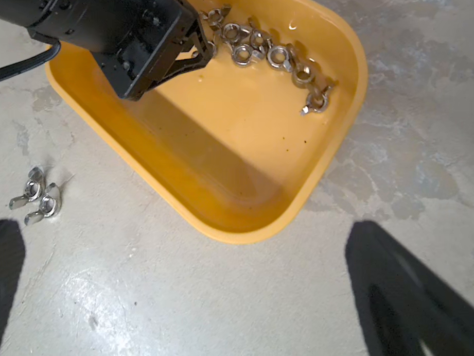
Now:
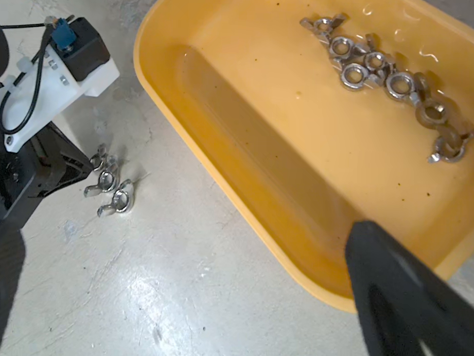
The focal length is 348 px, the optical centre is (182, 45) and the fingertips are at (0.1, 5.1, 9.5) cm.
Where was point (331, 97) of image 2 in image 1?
[226, 75]
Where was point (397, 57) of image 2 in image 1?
[272, 34]
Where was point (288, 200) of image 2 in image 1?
[199, 171]
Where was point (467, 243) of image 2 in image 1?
[317, 169]
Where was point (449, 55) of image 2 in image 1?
[308, 26]
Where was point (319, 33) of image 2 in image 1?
[213, 22]
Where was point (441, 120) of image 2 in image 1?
[309, 80]
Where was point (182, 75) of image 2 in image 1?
[98, 77]
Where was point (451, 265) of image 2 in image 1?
[308, 188]
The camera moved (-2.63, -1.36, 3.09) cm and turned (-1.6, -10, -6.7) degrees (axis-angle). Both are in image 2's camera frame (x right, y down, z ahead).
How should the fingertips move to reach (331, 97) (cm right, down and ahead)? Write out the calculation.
In image 1: (226, 75)
Lens distortion: small
With the camera's turn undone = (226, 75) rotated by (1.6, 10, 6.7) degrees = (286, 75)
Parallax in x = 286 − 331 = -45 px
Pixels from centre = 286 − 182 = 104 px
Depth = (focal length × move right − pixels from centre × move ahead) / parallax = (348 × (-2.63) − 104 × 3.09) / (-45) = (-915.24 − 321.36) / (-45) = -1236.6 / (-45) = 27.5 cm
Right of the camera ≈ 11.8 cm
Down from the camera ≈ 3.9 cm
From the fingertips = (right, down, depth) − fingertips = (11.8, 3.9, 27.5) − (0.1, 5.1, 9.5) = (11.7, -1.2, 18.0) cm
Would the fingertips close on that exact spot? no
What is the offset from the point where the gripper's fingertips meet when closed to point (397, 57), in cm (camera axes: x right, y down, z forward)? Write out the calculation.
In image 1: (272, 34)
Lens distortion: small
With the camera's turn undone = (272, 34) rotated by (1.6, 10, 6.7) degrees = (342, 38)
Parallax in x = 342 − 397 = -55 px
Pixels from centre = 342 − 182 = 160 px
Depth = (focal length × move right − pixels from centre × move ahead) / parallax = (348 × (-2.63) − 160 × 3.09) / (-55) = (-915.24 − 494.4) / (-55) = -1409.64 / (-55) = 25.6 cm
Right of the camera = (x − centre x) × depth / focal length = (397 − 182) × 25.6 / 348 = 15.8 cm
Down from the camera = (y − centre y) × depth / focal length = (57 − 45) × 25.6 / 348 = 0.9 cm
From the fingertips = (right, down, depth) − fingertips = (15.8, 0.9, 25.6) − (0.1, 5.1, 9.5) = (15.7, -4.2, 16.1) cm
Would the fingertips close on that exact spot? no
